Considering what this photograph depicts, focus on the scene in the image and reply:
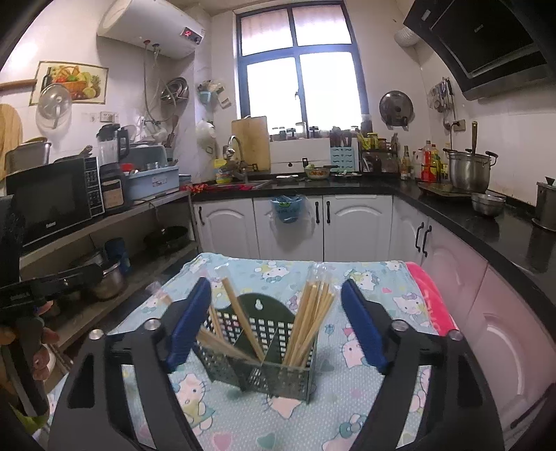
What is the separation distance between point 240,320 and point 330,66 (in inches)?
78.54

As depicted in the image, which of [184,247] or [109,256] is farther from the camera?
[184,247]

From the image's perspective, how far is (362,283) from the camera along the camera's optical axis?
52.4 cm

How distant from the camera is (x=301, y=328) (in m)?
0.260

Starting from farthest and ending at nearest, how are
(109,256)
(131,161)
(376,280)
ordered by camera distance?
(131,161), (109,256), (376,280)

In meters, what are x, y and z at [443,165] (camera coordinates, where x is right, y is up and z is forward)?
(1.075, 0.397, 1.010)

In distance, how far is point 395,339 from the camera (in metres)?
0.062

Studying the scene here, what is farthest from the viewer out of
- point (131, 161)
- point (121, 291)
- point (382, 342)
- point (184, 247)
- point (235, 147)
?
point (235, 147)

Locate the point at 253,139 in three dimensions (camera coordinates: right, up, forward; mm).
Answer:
(-183, 727, 1645)

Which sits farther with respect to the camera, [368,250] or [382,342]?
[368,250]

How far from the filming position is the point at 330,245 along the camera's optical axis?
4.040 feet

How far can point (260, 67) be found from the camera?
1.577m

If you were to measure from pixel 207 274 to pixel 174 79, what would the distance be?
5.168 ft

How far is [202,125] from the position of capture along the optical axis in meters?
1.499

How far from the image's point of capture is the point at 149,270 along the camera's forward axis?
998 millimetres

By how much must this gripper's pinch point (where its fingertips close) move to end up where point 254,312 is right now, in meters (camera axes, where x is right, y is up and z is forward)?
(-0.032, -0.086, 0.162)

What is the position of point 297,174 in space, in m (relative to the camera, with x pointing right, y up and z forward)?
(0.172, 0.426, 1.665)

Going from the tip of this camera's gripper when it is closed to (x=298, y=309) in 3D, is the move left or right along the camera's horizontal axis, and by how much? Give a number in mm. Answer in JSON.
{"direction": "right", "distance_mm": 29}

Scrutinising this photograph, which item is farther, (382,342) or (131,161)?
(131,161)

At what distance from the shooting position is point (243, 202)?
1269 millimetres

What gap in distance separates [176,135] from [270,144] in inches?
30.88

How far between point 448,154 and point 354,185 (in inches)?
22.27

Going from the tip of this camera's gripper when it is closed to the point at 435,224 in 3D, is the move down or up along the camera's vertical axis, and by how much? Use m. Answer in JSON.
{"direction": "up", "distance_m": 0.047}

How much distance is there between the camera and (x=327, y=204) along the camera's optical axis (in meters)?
1.158

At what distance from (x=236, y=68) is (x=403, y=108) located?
1.488 meters

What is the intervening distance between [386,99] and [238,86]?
49.98 inches

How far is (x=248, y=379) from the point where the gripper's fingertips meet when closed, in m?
0.229
